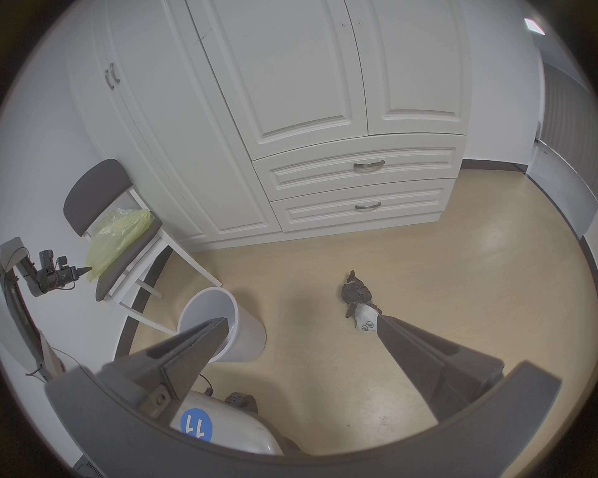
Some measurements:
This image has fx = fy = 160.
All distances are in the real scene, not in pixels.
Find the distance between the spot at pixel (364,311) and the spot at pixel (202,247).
Looks like 96.9 cm.
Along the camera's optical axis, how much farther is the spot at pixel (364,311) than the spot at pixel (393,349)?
39.3 cm.
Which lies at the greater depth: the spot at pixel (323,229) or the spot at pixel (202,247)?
The spot at pixel (202,247) is further.
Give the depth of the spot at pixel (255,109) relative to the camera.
Close to 38.9 cm.
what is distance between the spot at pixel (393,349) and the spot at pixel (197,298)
Somewhere around 55.5 cm.
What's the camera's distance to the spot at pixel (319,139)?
45.6 cm.
